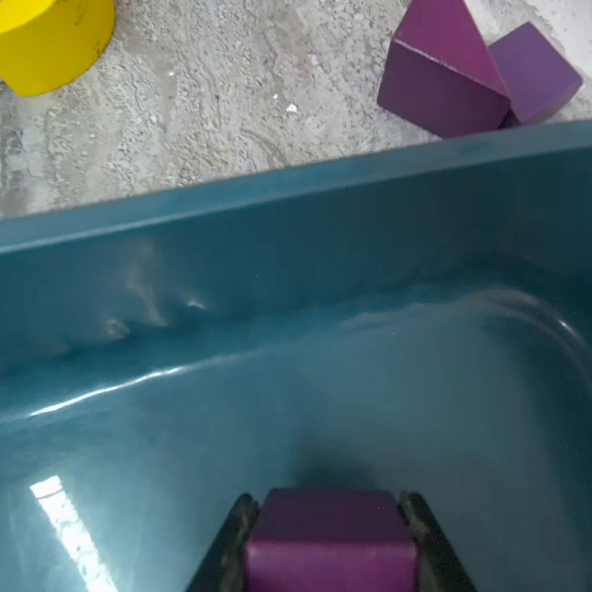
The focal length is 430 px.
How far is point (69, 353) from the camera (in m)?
0.116
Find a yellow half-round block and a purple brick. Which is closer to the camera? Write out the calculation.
Yellow half-round block: pixel (43, 33), depth ≈ 14.0 cm
Purple brick: pixel (300, 585), depth ≈ 6.9 cm
Comparison: 6.9 < 14.0
Closer: purple brick
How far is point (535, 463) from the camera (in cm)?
12.3
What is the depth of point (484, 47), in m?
0.135
